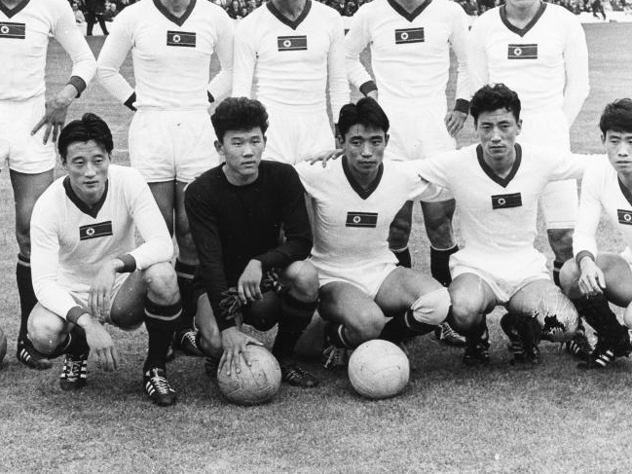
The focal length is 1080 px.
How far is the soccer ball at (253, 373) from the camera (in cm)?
478.5
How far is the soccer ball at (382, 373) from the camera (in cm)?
485.5
